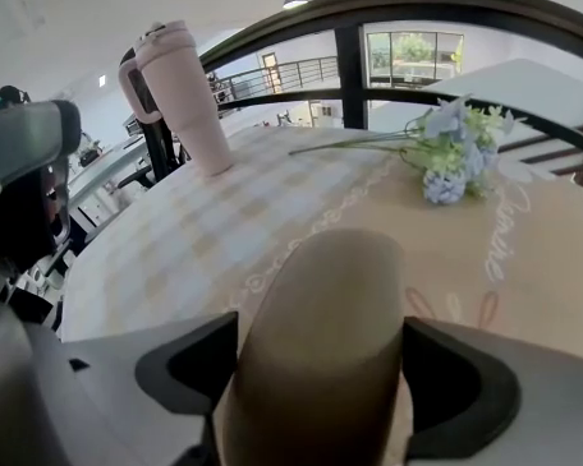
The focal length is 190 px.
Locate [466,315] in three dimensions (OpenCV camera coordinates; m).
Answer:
(0.120, 0.061, 0.098)

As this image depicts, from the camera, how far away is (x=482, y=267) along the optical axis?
4.38 inches

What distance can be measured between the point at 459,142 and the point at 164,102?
387 mm

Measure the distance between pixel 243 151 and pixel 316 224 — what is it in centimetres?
29.3

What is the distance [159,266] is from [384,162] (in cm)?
32.3

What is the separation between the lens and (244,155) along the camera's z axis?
1.245 feet

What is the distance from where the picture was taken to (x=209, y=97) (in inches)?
10.33

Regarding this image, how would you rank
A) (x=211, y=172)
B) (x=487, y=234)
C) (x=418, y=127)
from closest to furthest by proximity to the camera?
1. (x=487, y=234)
2. (x=418, y=127)
3. (x=211, y=172)

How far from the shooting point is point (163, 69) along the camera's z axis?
0.653 ft

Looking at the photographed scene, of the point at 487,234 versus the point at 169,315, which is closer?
the point at 487,234

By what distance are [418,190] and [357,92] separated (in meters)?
0.354

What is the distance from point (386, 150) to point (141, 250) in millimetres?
397

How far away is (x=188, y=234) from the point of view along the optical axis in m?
0.247

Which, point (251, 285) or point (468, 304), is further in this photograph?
point (251, 285)

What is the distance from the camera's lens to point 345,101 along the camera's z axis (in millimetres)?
415

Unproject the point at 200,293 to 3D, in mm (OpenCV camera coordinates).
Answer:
(-89, 58, 178)

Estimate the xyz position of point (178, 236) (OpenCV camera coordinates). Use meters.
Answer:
(-0.155, 0.006, 0.250)

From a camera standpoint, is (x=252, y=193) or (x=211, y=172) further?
(x=211, y=172)

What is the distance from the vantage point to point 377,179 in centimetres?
21.5

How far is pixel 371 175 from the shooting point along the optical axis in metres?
0.222

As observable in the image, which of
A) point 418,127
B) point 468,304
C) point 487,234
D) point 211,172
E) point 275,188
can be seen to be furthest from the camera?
point 211,172

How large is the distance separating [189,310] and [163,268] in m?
0.083

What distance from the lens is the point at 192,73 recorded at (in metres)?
0.223
